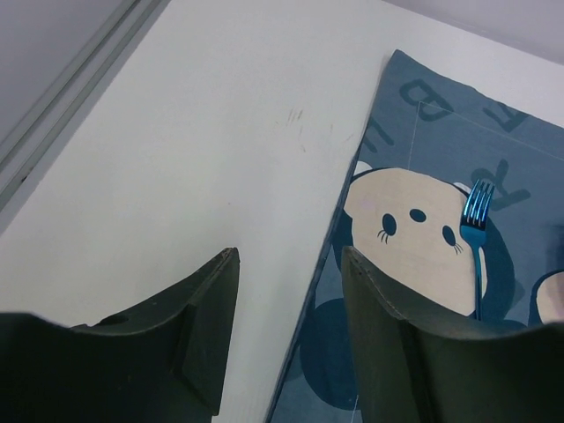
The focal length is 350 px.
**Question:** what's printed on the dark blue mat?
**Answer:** cartoon faces and some lettering

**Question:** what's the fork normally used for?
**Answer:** it's used for picking up food and eating it.

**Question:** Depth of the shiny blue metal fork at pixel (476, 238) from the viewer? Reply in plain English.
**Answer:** The shiny blue metal fork at pixel (476, 238) appears at a camera distance of 300 mm.

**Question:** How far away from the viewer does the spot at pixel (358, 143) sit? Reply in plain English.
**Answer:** By my estimate, the spot at pixel (358, 143) is 330 mm from the camera.

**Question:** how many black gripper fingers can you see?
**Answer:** two of them

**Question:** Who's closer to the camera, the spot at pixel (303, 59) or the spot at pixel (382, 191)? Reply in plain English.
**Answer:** Of the spot at pixel (303, 59) and the spot at pixel (382, 191), the camera is closer to the spot at pixel (382, 191).

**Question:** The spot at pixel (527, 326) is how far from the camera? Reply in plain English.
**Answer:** The z-distance from the camera to the spot at pixel (527, 326) is 269 mm.

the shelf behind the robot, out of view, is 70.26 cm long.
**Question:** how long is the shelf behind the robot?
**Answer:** the shelf behind the robot is 70.26 cm long.

